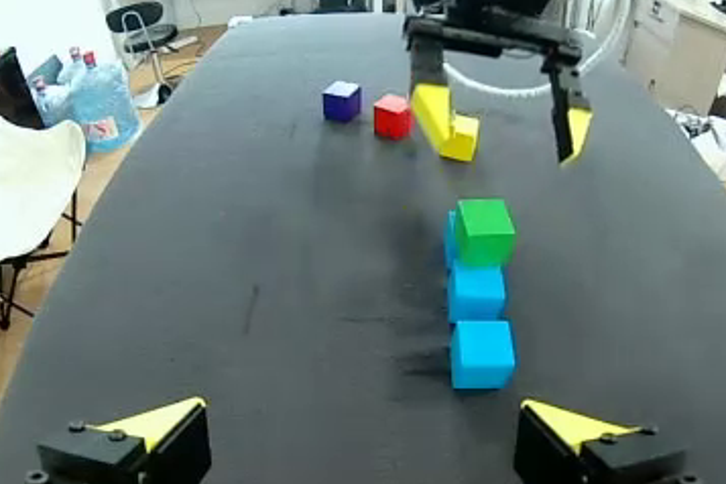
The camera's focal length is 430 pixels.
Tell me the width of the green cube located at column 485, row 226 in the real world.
Edge to edge, the green cube located at column 485, row 226 spans 3.5 cm.
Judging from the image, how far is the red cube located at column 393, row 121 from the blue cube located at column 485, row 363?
The distance from the red cube located at column 393, row 121 to the blue cube located at column 485, row 363 is 25.9 cm.
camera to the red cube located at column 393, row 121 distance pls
Looking through the camera, the red cube located at column 393, row 121 is about 39.7 cm away.
